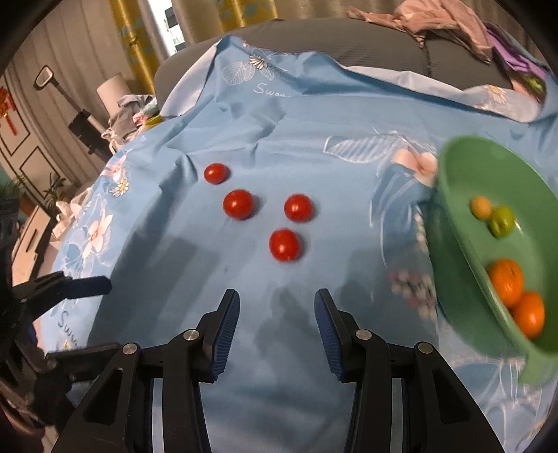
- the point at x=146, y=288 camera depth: 0.192 m
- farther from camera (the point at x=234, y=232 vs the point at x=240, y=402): The point at x=234, y=232
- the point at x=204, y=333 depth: 0.078 m
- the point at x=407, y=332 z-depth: 0.104 m
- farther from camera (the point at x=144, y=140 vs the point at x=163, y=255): The point at x=144, y=140
